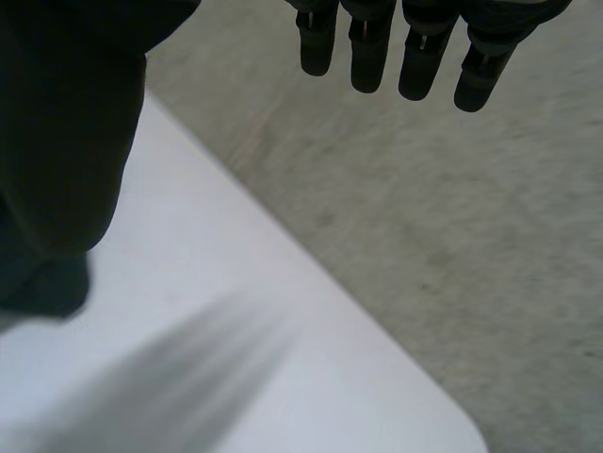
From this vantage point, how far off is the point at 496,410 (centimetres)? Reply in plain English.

About 60.9 cm.

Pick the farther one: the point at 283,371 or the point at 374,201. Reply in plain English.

The point at 374,201 is deeper.

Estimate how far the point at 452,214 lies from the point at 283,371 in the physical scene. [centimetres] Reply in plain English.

About 37.2 cm apart.

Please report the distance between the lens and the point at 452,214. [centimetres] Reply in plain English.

Looks like 59.2 cm.

